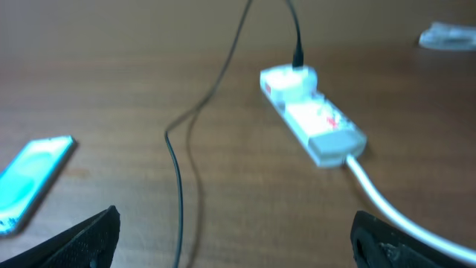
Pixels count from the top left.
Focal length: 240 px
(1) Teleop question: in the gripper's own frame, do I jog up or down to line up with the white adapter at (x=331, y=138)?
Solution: down
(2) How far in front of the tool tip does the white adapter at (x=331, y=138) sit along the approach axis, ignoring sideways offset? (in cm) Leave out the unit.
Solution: 17.6
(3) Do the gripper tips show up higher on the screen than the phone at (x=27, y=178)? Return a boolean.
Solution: False
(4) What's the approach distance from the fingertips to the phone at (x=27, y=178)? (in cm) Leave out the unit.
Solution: 16.7
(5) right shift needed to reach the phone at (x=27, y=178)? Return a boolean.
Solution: False
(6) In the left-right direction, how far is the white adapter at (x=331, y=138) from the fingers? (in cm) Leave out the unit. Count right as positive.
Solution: 10.8
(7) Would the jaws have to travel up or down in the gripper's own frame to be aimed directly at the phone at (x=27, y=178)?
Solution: down
